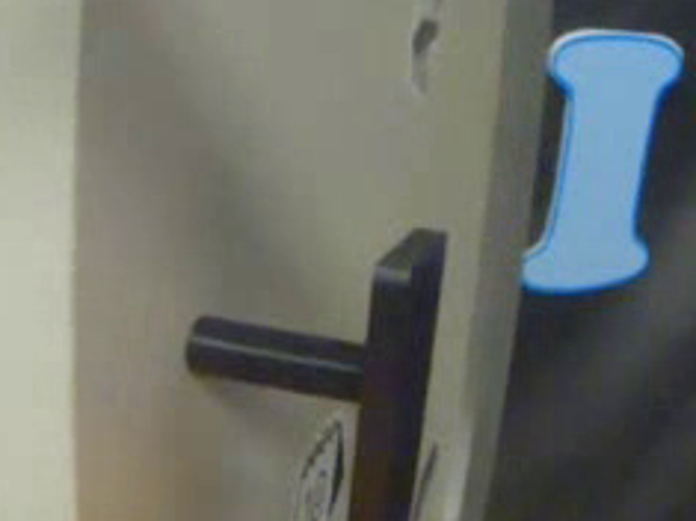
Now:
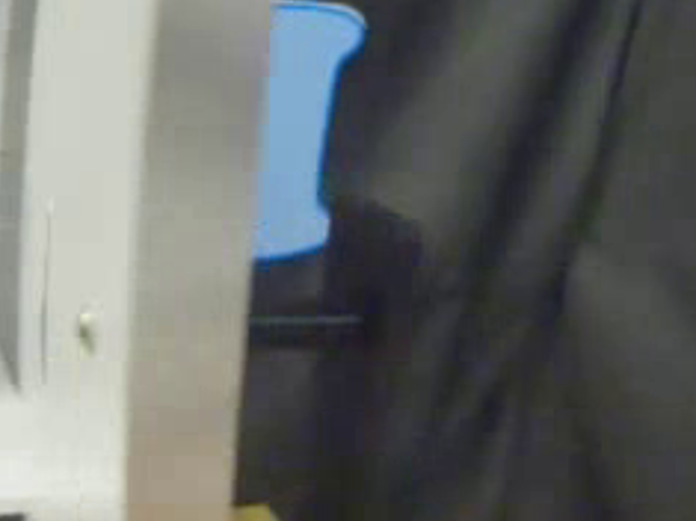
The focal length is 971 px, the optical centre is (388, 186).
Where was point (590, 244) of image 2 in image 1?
out of view
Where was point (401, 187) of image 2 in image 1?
out of view
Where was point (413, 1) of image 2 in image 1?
out of view
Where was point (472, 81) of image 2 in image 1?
out of view
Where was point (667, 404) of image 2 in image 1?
out of view
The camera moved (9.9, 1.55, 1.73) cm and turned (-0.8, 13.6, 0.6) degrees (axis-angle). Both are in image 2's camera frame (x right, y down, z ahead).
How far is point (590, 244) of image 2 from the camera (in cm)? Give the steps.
Match in image 1: out of view, so can't triangulate
Estimated depth: about 129.3 cm
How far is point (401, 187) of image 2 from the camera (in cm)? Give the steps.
Match in image 1: out of view, so can't triangulate
Estimated depth: about 122.3 cm
